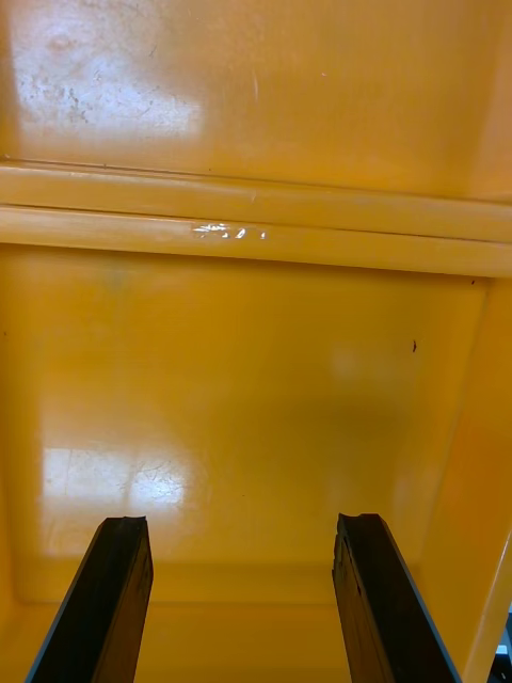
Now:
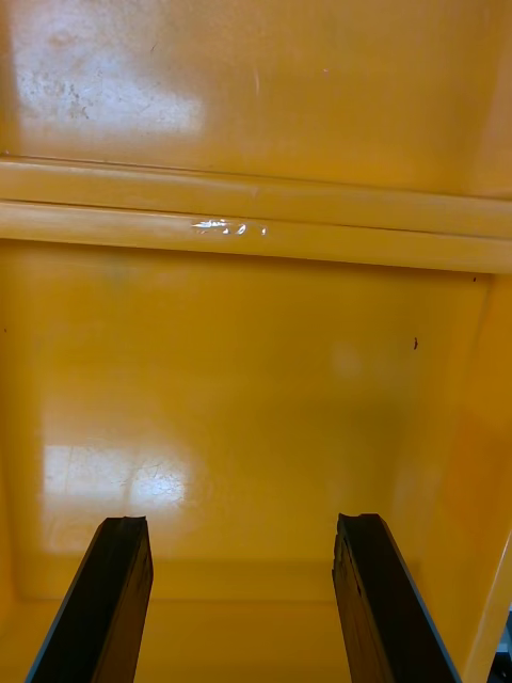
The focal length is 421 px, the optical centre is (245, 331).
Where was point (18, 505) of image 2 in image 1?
[17, 508]
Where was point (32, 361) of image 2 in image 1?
[31, 364]
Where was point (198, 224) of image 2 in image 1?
[198, 228]
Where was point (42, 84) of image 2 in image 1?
[41, 89]
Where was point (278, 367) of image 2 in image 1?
[278, 370]
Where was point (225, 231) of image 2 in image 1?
[224, 235]
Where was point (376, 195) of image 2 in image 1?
[374, 200]
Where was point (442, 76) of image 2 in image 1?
[440, 80]
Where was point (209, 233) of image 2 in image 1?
[208, 237]
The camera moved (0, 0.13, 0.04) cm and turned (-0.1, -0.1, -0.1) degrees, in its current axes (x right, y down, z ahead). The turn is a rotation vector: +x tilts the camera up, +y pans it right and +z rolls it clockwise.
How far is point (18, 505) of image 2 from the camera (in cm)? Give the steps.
In image 1: (17, 508)
Lens distortion: small
With the camera's turn undone = (17, 508) rotated by (0.1, 0.1, 0.1) degrees = (18, 507)
Disparity in y = 507 - 505 = 2 px, too small to triangulate
Depth by eye: about 28.4 cm
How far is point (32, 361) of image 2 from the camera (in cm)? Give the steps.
In image 1: (31, 364)
Lens distortion: small
With the camera's turn undone = (31, 364) rotated by (0.1, 0.1, 0.1) degrees = (32, 363)
Disparity in y = 363 - 361 = 2 px, too small to triangulate
Depth by eye: about 25.3 cm
